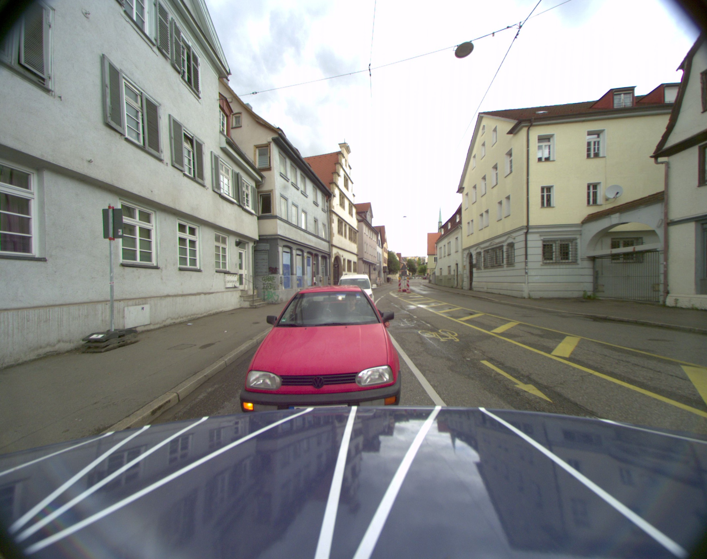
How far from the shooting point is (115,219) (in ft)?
17.0

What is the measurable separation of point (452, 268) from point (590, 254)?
17226 millimetres

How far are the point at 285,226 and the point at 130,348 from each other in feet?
35.2

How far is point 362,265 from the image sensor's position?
3759cm

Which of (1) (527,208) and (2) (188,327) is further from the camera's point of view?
(1) (527,208)

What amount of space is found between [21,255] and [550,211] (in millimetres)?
21268

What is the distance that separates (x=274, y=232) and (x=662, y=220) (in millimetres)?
18281

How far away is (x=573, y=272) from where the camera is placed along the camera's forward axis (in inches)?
599

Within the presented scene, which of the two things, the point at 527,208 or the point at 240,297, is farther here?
the point at 527,208

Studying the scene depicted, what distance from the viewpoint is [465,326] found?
8133mm

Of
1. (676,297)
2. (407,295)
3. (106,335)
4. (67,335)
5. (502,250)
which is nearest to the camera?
(67,335)

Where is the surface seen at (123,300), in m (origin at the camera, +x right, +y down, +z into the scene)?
(-5.76, 0.45, 6.19)

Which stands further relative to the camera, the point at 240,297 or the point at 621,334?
the point at 240,297

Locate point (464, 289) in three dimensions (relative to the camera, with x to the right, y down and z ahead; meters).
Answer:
(11.88, 0.74, 26.94)

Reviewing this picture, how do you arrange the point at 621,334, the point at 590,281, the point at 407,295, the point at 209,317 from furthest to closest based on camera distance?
the point at 407,295, the point at 590,281, the point at 209,317, the point at 621,334

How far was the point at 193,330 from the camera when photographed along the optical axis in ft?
25.0

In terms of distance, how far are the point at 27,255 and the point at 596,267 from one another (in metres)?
22.7

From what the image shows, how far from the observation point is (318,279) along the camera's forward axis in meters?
21.0

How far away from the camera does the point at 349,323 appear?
165 inches

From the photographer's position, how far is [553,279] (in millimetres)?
15349

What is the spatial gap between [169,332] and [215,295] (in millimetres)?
2777

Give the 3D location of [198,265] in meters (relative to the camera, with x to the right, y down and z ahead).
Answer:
(-5.76, -0.61, 9.15)

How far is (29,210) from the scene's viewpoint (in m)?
4.50
